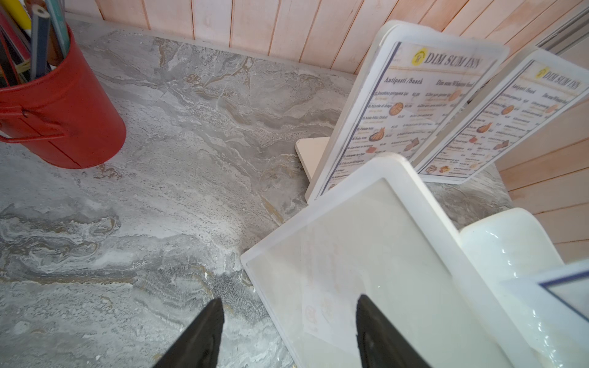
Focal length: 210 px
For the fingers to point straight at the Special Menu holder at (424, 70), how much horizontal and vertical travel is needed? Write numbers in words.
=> One hundred twenty-three millimetres to the right; ninety-three millimetres up
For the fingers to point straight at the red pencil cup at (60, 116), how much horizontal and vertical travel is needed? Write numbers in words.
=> Two hundred one millimetres to the left; fifty-nine millimetres up
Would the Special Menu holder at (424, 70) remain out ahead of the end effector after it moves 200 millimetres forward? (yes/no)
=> No
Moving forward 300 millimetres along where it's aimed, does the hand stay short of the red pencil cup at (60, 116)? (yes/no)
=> No
